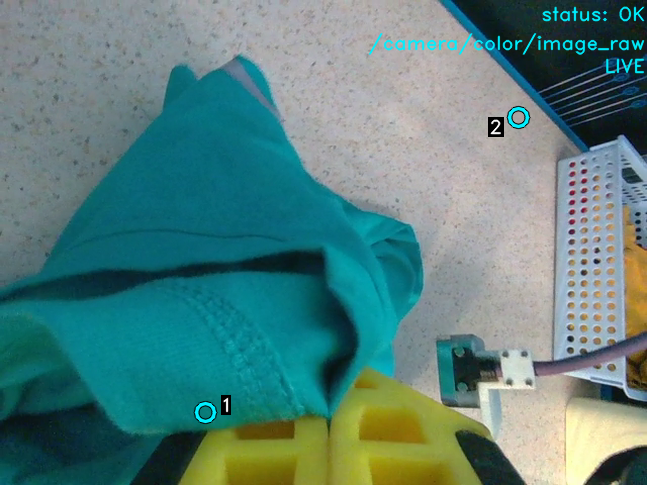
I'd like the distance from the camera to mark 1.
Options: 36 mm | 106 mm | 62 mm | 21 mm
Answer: 62 mm
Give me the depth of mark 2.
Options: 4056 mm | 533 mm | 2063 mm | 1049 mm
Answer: 533 mm
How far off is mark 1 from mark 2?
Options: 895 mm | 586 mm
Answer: 586 mm
